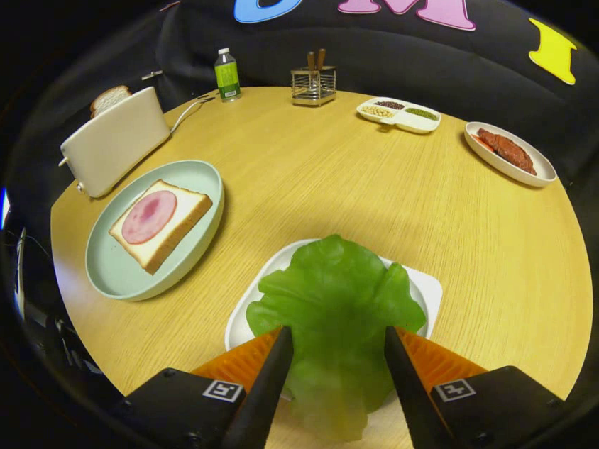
the leafy greens at x=336, y=300 z-depth: 15.1 cm.
depth reading for the bread at x=162, y=223: 20.7 cm.
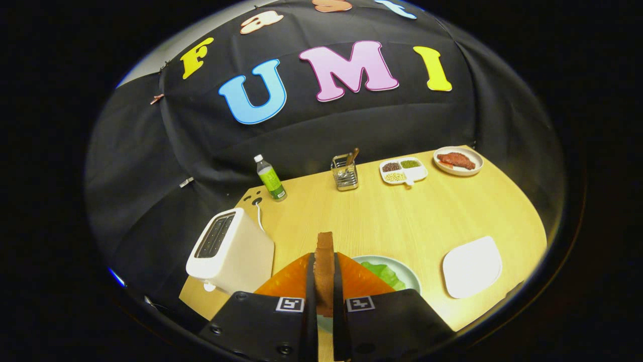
the surface at x=232, y=119 z-depth: 62.2 cm.
depth reading for the wooden table at x=382, y=216: 40.1 cm.
